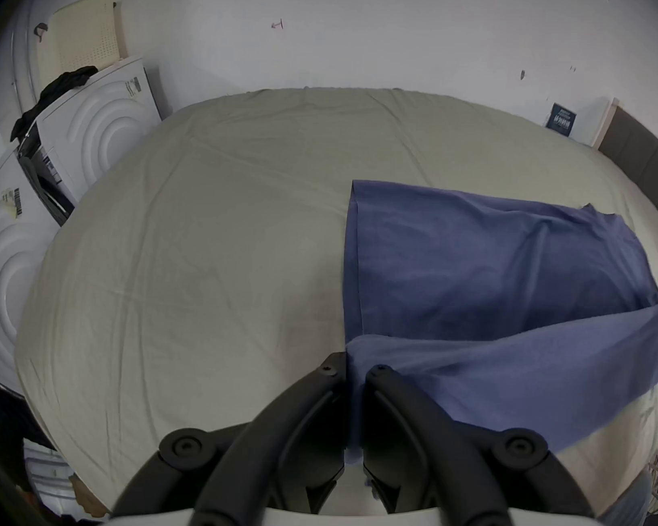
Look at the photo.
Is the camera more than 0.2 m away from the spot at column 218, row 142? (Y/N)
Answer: Y.
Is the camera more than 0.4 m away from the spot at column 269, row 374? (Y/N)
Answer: N.
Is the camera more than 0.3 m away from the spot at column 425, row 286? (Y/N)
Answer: N.
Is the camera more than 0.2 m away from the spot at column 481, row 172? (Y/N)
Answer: Y.
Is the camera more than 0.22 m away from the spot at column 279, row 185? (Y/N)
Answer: Y.
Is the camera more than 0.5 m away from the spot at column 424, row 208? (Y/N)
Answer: N.
